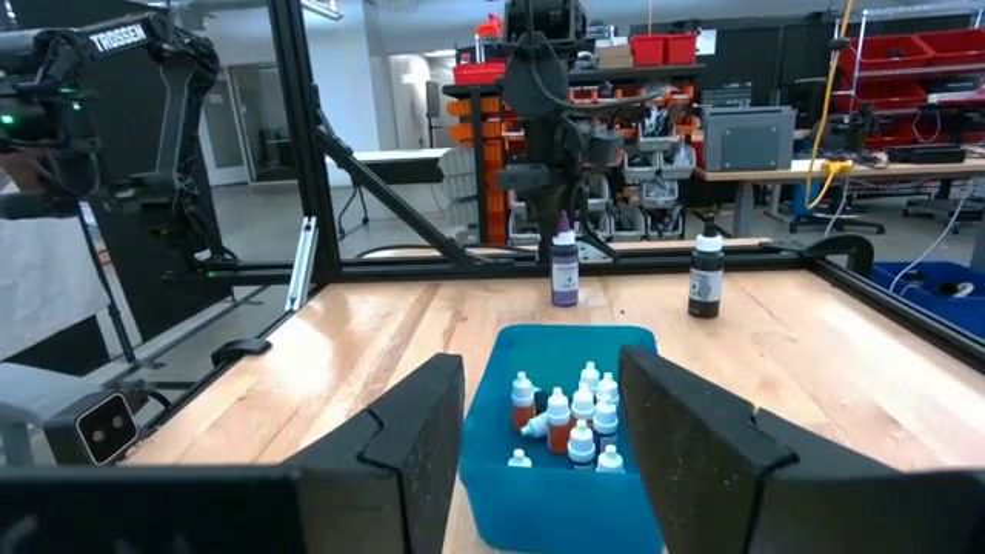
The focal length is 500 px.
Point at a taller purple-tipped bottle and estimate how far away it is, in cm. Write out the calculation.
Pixel: (565, 248)
Opposite edges: (564, 213), (564, 307)
Span in pixels = 307 - 213 = 94 px
Actual span: about 12.9 cm
Distance = focal length * actual span / span in pixels = 500 * 12.9 / 94 = 68.6 cm
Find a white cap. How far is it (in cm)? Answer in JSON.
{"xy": [610, 460], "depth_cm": 34.0}
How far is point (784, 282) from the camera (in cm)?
71.5
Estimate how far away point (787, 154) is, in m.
2.392
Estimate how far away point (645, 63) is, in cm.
220.2
